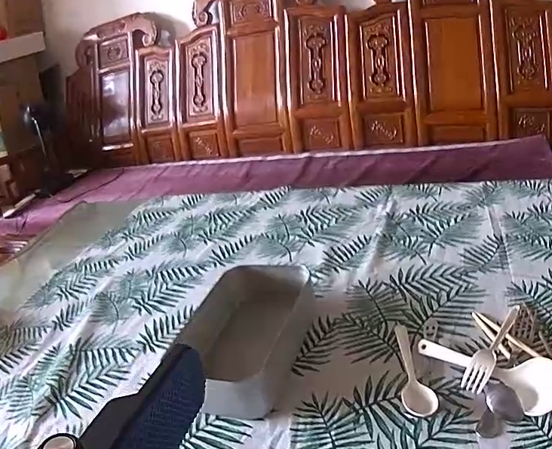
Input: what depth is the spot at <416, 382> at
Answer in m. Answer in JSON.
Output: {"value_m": 0.424}
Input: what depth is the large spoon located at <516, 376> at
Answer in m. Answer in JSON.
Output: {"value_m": 0.381}
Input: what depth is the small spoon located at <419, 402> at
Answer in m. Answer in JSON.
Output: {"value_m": 0.402}
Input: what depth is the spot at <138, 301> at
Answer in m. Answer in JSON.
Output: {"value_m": 0.702}
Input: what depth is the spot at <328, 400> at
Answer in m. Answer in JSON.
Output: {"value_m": 0.443}
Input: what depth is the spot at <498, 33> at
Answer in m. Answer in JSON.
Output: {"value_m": 1.259}
